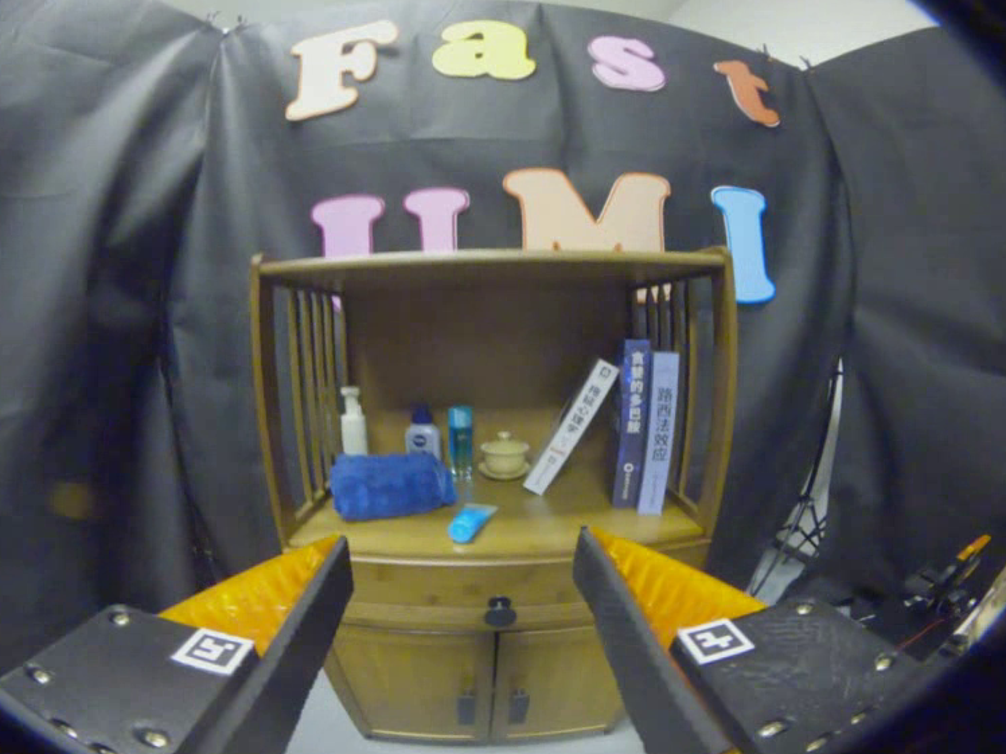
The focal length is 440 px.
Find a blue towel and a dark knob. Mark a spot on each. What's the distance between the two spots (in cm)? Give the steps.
Blue towel: pixel (383, 484), depth ≈ 58.9 cm
Dark knob: pixel (498, 618), depth ≈ 46.2 cm
Difference across the image ≈ 22.8 cm
Depth difference = 58.9 - 46.2 = 12.7 cm
Distance = √(difference across the image² + depth difference²) = √(22.8² + 12.7²) = 26.1 cm
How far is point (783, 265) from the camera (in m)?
0.84
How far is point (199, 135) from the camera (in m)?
0.70
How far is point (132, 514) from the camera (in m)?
0.63
